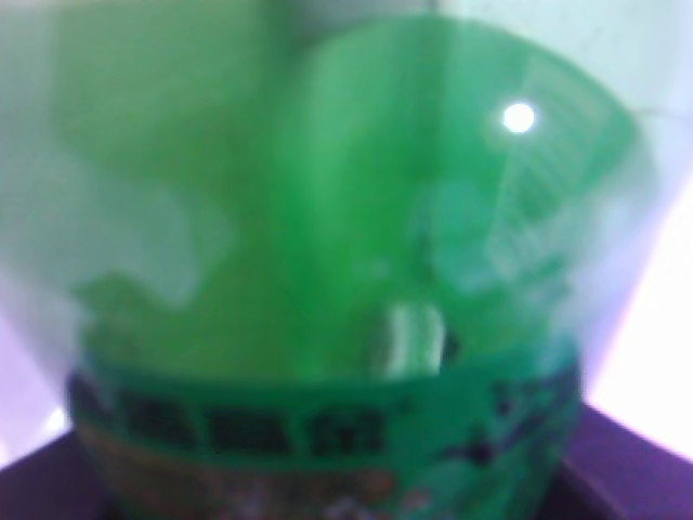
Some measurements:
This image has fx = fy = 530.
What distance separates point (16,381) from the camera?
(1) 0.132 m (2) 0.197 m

(2)

